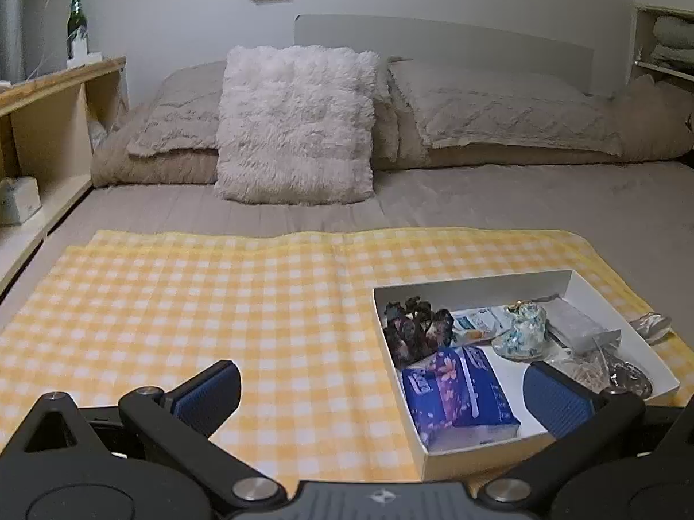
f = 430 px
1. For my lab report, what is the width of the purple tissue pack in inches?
3.6
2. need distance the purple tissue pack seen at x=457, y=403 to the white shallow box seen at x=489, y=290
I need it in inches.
9.9
